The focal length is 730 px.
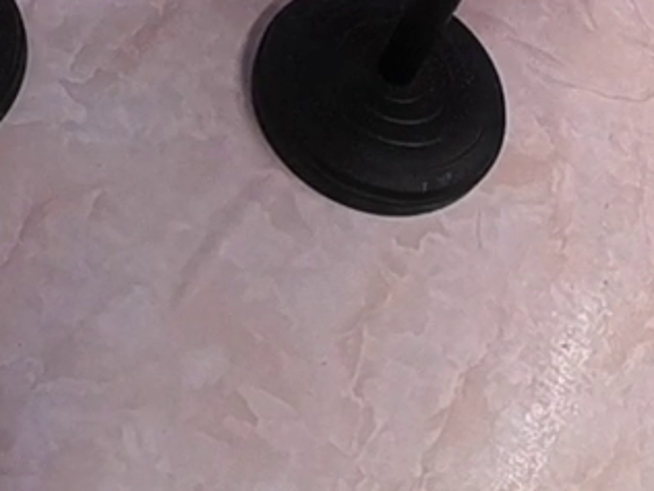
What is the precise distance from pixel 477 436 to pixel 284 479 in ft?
0.252

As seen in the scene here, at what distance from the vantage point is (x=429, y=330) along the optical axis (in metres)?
0.282

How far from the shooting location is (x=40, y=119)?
272 millimetres

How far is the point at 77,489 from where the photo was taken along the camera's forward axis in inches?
8.97

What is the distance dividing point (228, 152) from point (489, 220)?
11.3 cm

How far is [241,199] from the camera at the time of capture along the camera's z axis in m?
0.282

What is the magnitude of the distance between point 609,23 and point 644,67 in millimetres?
31

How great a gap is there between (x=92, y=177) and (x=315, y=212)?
88mm

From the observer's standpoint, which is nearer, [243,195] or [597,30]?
[243,195]

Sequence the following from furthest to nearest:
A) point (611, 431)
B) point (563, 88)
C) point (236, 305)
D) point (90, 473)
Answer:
point (563, 88) > point (611, 431) > point (236, 305) > point (90, 473)

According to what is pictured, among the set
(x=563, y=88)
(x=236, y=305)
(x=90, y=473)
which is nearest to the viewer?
(x=90, y=473)

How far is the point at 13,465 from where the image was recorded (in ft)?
0.738

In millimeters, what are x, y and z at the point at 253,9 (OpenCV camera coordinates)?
(-32, -106, 317)

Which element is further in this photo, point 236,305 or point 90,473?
point 236,305

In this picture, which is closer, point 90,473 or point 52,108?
point 90,473

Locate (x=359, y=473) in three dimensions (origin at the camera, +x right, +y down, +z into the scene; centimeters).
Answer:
(1.3, 8.2, 25.5)

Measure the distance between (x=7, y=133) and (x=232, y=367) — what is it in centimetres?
12.7

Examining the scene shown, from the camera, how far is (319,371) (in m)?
0.265

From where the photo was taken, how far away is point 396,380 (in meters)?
0.272

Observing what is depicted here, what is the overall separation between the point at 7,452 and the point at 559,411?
0.696 feet

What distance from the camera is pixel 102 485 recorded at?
0.757 ft

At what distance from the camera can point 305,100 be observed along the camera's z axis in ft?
0.940

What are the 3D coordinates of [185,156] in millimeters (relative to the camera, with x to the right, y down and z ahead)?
(-55, -35, 282)
